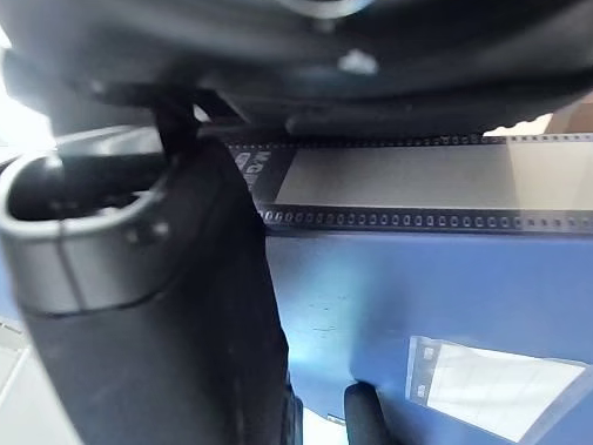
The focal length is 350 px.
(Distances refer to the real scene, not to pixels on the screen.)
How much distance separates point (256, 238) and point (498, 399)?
3.96 inches

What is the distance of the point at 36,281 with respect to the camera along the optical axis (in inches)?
1.77

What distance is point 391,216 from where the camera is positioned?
0.074 m

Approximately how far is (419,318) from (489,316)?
0.016 metres

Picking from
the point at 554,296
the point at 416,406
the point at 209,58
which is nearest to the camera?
the point at 209,58

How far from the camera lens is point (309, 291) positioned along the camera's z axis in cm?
8.9

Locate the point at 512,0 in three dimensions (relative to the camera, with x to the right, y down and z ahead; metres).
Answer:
(0.026, -0.027, 0.043)

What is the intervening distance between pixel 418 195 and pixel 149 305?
0.057 metres

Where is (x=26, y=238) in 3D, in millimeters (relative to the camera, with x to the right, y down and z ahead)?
(-33, 2, 44)

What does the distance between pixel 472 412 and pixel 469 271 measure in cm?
8.2

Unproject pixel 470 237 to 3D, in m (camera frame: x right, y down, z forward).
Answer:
(0.034, 0.003, 0.069)

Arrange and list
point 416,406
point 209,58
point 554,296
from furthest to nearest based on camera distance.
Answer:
point 416,406 > point 554,296 > point 209,58

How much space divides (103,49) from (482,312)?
88 mm

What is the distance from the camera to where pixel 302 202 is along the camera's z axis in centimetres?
8.0

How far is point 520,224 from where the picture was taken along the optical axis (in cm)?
6.7

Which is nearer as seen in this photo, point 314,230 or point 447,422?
point 314,230

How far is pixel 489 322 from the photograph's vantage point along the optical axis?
83 millimetres

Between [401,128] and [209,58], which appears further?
[401,128]

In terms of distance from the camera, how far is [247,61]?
0.049 m

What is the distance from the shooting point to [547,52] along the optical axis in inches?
1.93

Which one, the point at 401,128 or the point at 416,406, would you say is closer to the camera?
the point at 401,128

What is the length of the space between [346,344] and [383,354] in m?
0.011

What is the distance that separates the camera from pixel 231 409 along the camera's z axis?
5.8cm
